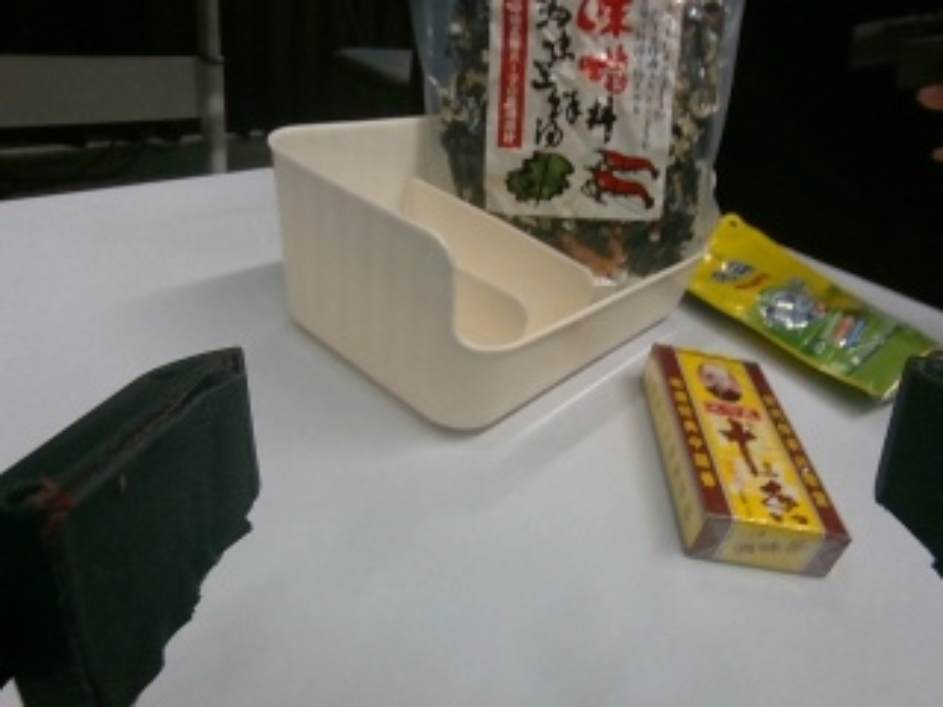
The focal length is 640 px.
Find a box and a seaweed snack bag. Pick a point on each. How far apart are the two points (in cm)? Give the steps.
Box: pixel (752, 502), depth ~ 24.3 cm
Seaweed snack bag: pixel (579, 86), depth ~ 32.8 cm
Difference across the image ~ 20.2 cm
Depth difference = 32.8 - 24.3 = 8.5 cm
Distance = sqrt(difference across the image**2 + depth difference**2) = sqrt(20.2**2 + 8.5**2) = 21.9 cm
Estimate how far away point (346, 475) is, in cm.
24.5
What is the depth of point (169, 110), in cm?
162.7
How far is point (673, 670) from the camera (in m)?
0.204
